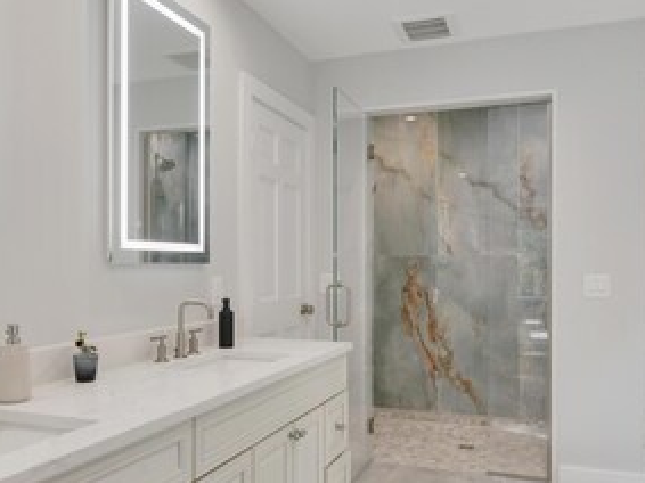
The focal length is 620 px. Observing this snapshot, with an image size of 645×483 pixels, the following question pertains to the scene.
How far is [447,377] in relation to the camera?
472cm

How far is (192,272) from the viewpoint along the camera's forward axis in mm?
2515

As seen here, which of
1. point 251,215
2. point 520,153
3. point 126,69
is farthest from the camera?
point 520,153

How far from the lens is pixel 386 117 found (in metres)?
4.17

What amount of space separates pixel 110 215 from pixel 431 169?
10.2 ft

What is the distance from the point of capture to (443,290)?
186 inches

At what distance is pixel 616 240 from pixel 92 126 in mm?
2642

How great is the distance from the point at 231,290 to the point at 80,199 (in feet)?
3.19

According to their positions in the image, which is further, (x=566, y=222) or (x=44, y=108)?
(x=566, y=222)

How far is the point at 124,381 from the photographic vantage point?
5.97 feet

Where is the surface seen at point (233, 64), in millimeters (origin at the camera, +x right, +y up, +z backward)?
(-414, 813, -2932)

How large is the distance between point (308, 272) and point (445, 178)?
162 centimetres

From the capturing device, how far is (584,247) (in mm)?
3331

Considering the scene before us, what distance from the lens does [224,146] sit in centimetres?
278

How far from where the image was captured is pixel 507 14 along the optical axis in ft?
10.6

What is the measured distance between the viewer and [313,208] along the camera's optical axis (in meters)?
3.71

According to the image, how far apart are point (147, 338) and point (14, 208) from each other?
687 mm

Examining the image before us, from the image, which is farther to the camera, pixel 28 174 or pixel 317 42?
pixel 317 42

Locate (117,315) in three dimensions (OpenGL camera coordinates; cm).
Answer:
(-70, -26, -208)

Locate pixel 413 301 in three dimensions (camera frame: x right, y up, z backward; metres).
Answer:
(0.71, -0.48, -4.81)

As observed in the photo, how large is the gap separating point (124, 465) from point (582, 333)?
2747mm

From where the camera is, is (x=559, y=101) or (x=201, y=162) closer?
(x=201, y=162)

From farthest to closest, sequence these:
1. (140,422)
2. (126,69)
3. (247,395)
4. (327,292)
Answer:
(327,292), (126,69), (247,395), (140,422)
